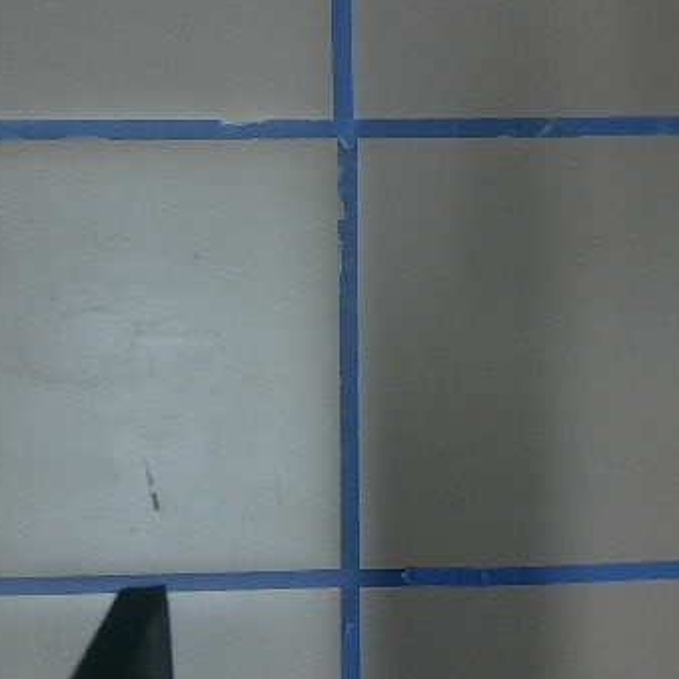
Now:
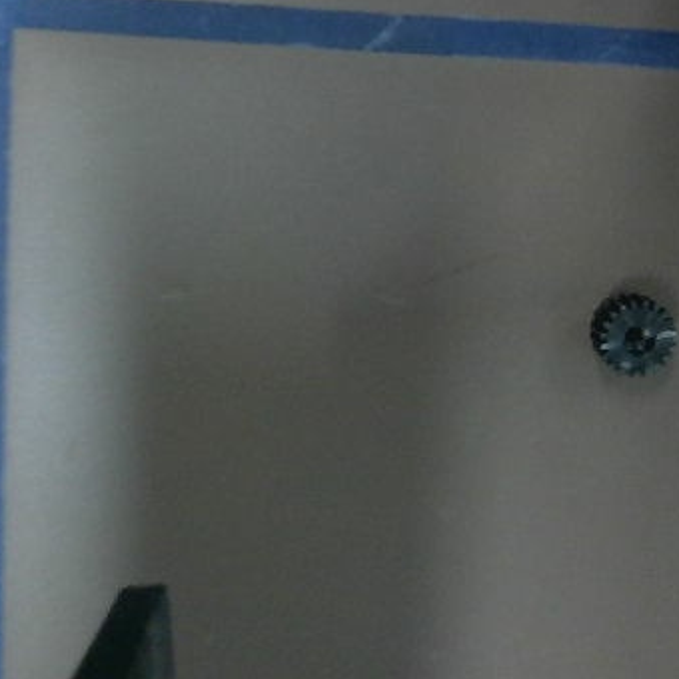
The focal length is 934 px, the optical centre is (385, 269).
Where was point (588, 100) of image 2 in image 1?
[653, 154]
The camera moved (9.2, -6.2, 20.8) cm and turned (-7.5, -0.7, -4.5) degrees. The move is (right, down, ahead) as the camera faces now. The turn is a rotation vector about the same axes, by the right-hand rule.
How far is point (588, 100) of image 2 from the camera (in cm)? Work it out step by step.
Same point in image 1: (653, 154)
Lens distortion: small
With the camera's turn undone = (653, 154) rotated by (7.5, 0.7, 4.5) degrees = (685, 49)
Shift in x = 685 - 588 = 97 px
Pixels from centre = 685 - 385 = 300 px
Depth = (focal length * move right - pixels from centre * move ahead) / shift = (934 * 9.2 - 300 * 20.8) / 97 = (8592.8 - 6240) / 97 = 2352.8 / 97 = 24.3 cm
